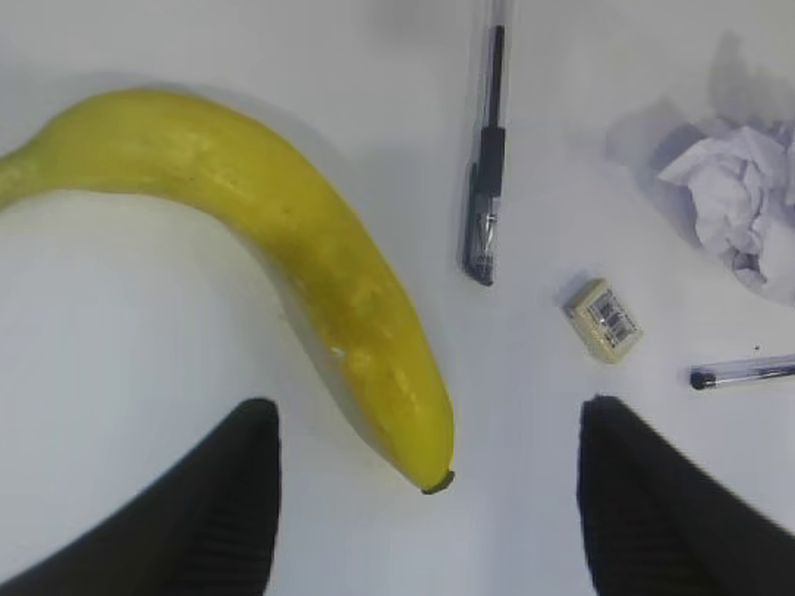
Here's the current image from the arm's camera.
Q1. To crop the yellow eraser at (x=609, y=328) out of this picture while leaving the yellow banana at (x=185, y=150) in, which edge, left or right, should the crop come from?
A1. right

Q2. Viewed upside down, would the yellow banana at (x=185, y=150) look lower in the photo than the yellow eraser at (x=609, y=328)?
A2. yes

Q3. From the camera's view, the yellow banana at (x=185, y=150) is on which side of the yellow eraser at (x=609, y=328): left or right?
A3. left

